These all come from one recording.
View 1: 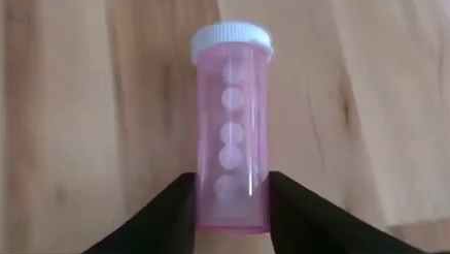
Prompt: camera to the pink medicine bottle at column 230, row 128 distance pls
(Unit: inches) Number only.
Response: 4.0

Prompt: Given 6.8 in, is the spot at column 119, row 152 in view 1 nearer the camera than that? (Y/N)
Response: Y

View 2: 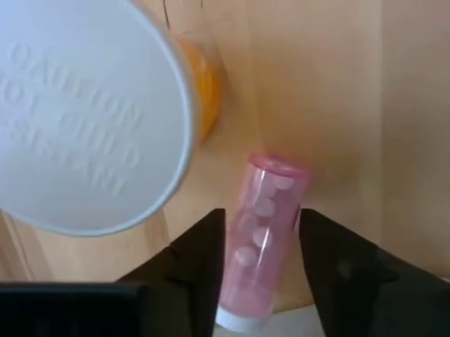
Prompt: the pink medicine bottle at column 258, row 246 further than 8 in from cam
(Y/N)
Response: N

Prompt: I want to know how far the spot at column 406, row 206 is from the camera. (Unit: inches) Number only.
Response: 4.4

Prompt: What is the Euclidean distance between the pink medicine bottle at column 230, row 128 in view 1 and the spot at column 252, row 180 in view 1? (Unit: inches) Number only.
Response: 0.7

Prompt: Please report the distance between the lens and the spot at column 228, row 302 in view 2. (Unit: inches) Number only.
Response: 4.2

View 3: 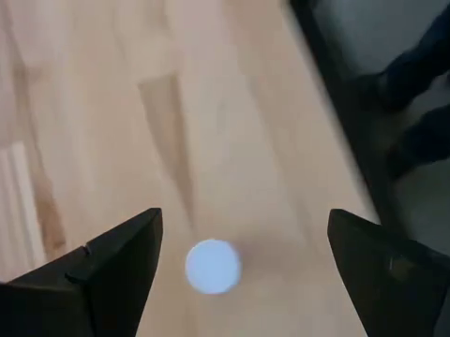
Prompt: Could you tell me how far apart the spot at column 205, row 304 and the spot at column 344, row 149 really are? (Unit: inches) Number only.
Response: 6.1

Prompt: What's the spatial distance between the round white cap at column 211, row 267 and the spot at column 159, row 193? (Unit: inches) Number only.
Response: 3.6

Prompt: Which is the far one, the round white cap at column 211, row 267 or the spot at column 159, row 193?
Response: spot at column 159, row 193

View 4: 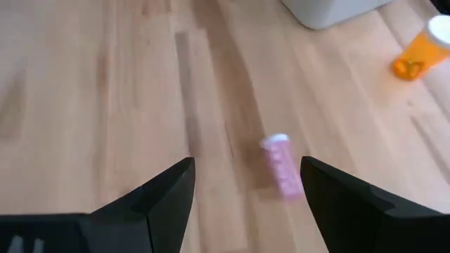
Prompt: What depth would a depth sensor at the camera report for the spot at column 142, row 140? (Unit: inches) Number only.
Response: 9.9

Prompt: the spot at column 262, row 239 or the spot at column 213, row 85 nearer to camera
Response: spot at column 262, row 239

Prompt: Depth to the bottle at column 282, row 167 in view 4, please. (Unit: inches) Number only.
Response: 9.5

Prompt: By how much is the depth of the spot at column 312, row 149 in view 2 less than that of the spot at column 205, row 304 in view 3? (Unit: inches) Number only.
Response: 3.9

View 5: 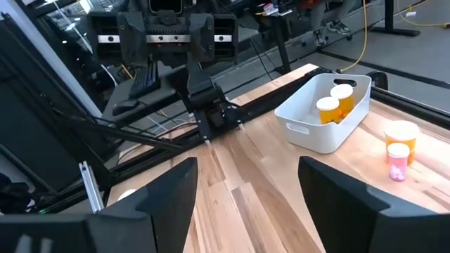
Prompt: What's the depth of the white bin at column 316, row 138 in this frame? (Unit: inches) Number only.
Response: 17.6

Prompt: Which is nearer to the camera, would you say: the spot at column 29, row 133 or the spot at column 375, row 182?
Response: spot at column 375, row 182

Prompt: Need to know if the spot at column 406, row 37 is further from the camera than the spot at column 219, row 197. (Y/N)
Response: Y

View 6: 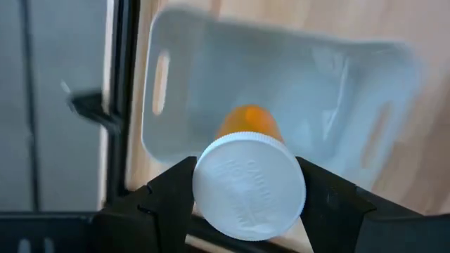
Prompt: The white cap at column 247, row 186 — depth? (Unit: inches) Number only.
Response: 3.5

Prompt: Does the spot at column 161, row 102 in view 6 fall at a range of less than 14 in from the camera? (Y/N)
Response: Y

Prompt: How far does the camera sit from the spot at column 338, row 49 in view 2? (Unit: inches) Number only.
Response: 3.9

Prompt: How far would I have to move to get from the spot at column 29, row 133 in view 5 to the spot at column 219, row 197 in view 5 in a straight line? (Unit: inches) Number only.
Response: 100.4

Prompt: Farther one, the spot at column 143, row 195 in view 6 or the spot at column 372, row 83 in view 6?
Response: spot at column 372, row 83 in view 6

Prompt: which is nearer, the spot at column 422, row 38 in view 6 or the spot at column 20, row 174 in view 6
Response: spot at column 422, row 38 in view 6

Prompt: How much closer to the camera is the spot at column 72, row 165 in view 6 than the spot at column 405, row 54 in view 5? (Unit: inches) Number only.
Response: 29.6

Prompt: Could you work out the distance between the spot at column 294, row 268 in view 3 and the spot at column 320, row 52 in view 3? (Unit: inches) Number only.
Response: 7.0

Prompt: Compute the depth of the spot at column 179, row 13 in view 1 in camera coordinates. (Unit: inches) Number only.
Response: 5.2

